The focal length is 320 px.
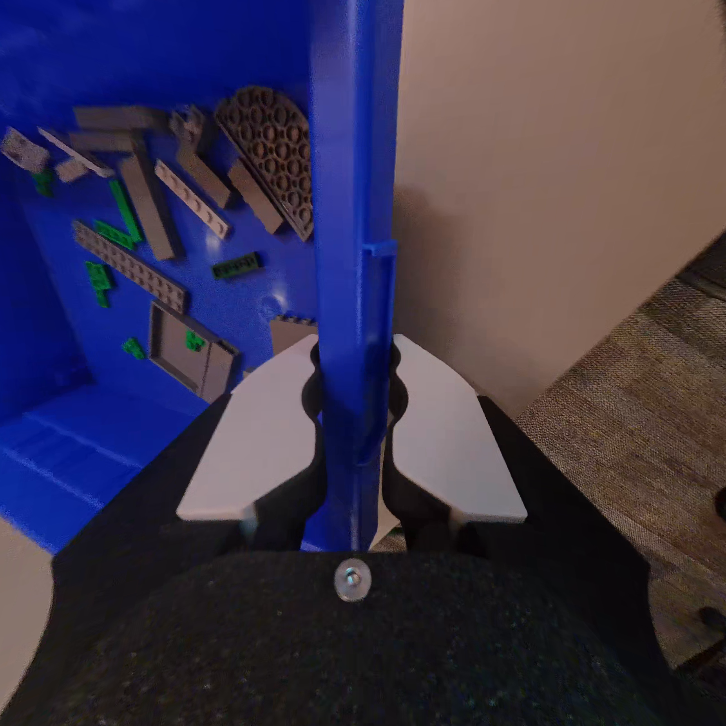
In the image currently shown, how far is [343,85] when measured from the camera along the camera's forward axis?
3.02 inches

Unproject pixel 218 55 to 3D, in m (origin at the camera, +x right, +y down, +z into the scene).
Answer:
(-0.053, -0.113, 0.114)

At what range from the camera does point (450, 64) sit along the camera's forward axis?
5.86 inches

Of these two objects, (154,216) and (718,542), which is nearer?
(154,216)

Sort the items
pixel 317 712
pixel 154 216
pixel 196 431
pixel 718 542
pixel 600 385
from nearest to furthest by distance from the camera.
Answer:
pixel 317 712 < pixel 196 431 < pixel 154 216 < pixel 600 385 < pixel 718 542

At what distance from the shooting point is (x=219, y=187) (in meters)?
0.160

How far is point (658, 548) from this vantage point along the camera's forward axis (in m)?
1.121

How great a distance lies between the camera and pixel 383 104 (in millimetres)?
84

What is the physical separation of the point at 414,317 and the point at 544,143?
107 millimetres

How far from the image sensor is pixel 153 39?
4.32 inches

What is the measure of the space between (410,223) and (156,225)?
0.145 meters

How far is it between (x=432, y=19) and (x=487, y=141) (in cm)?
5.7

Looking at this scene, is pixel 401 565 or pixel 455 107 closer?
pixel 401 565

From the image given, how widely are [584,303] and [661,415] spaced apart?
1.062m

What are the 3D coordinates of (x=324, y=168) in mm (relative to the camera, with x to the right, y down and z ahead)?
(-10, -53, 85)

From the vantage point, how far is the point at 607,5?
132 millimetres

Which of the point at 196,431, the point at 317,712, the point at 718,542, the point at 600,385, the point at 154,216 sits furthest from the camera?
the point at 718,542

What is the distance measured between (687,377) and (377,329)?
1.161 m

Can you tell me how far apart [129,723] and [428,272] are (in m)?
0.194

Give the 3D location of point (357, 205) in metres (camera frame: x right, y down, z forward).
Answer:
(-0.001, -0.043, 0.086)

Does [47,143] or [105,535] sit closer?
[105,535]

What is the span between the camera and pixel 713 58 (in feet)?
0.436

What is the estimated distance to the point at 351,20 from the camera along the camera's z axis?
0.072 m
